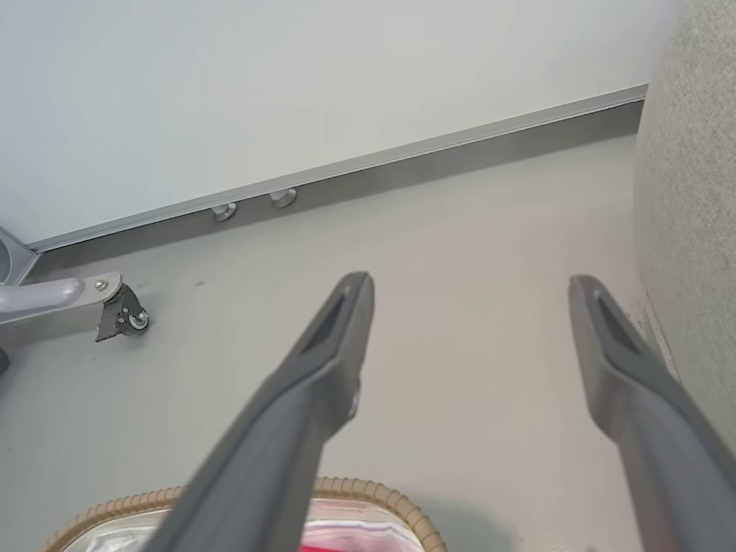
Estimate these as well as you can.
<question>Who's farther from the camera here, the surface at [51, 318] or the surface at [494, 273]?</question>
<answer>Given the surface at [51, 318] and the surface at [494, 273], the farther one from the lens is the surface at [51, 318].</answer>
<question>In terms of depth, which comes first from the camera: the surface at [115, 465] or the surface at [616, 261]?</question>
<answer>Measured from the camera, the closer of the surface at [115, 465] and the surface at [616, 261] is the surface at [616, 261].</answer>
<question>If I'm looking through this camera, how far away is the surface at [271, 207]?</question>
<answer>Along the camera's viewing axis, the surface at [271, 207] is 81.3 cm out.</answer>
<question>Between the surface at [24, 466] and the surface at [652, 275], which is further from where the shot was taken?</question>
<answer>Depth comparison of the surface at [652, 275] and the surface at [24, 466]: the farther is the surface at [24, 466].</answer>
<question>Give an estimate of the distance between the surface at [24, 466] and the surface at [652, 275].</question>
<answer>A string stretched from the surface at [24, 466] to the surface at [652, 275] would measure 75.2 cm.</answer>
